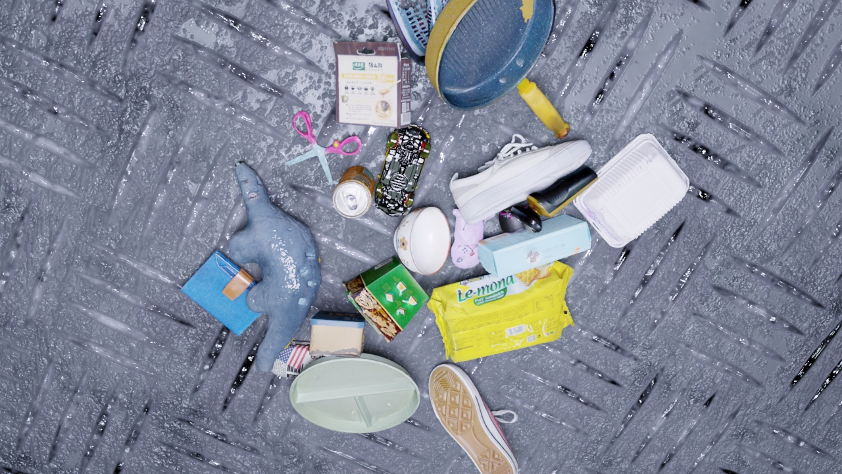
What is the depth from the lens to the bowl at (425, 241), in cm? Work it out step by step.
Edge pixels: (425, 207), (425, 275)
Real size across the line of sight ≈ 11.4 cm
Size in pixels = 275 - 207 = 68 px
Focal length ≈ 600 px
Depth = focal length · real size / size in pixels = 600 · 11.4 / 68 = 100.6 cm
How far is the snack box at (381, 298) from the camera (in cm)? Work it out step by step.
Edge pixels: (361, 273), (405, 327)
Real size across the line of sight ≈ 11.9 cm
Size in pixels = √((405 - 361)² + (327 - 273)²) = 70 px
Depth = focal length · real size / size in pixels = 600 · 11.9 / 70 = 102.0 cm
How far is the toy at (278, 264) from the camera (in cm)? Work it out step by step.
Edge pixels: (238, 161), (284, 347)
Real size across the line of sight ≈ 31.9 cm
Size in pixels = √((284 - 238)² + (347 - 161)²) = 192 px
Depth = focal length · real size / size in pixels = 600 · 31.9 / 192 = 99.7 cm
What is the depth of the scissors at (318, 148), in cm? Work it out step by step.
Edge pixels: (292, 118), (360, 150)
Real size across the line of sight ≈ 12.4 cm
Size in pixels = √((360 - 292)² + (150 - 118)²) = 75 px
Depth = focal length · real size / size in pixels = 600 · 12.4 / 75 = 99.2 cm
